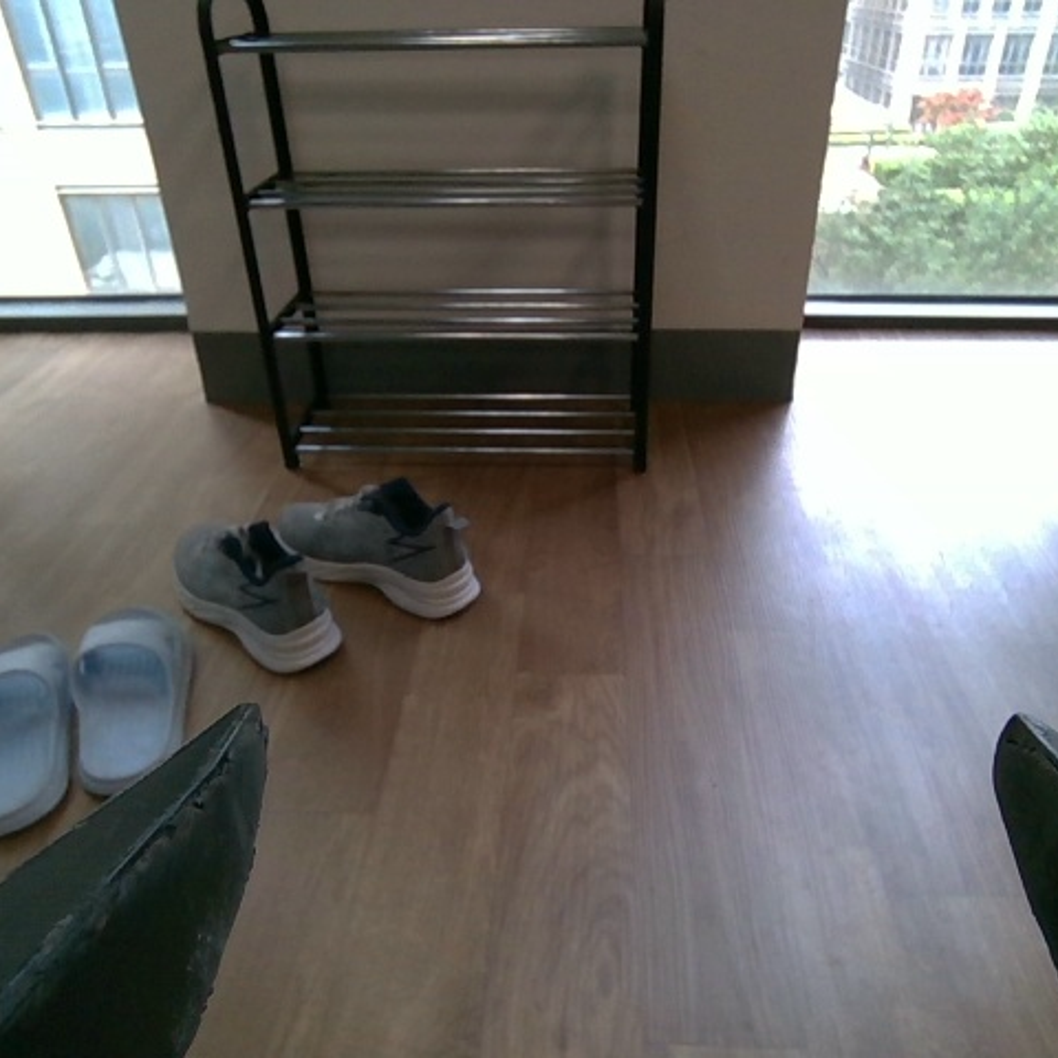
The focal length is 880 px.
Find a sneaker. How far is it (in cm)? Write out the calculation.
Location: (380, 538)
Opposite edges: (369, 583), (407, 484)
Size in the image = √((407 − 369)² + (583 − 484)²) = 106 px
Real size ≈ 11.7 cm
Depth = focal length × real size / size in the image = 880 × 11.7 / 106 = 97.1 cm
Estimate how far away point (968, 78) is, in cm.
158.9
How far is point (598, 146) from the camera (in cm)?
116.3
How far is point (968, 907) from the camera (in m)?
0.661
